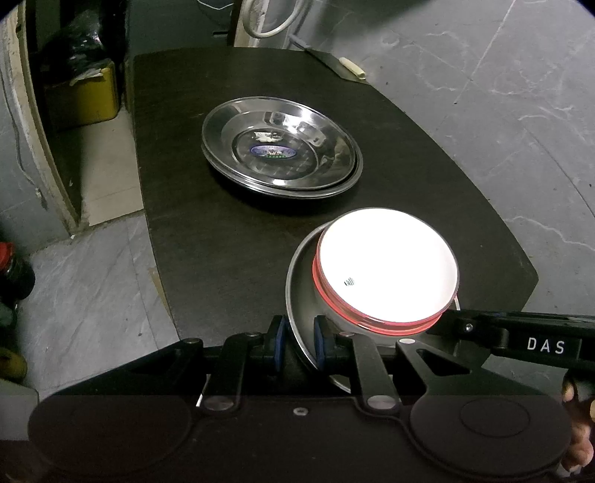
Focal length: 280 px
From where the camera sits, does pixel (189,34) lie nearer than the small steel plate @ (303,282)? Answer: No.
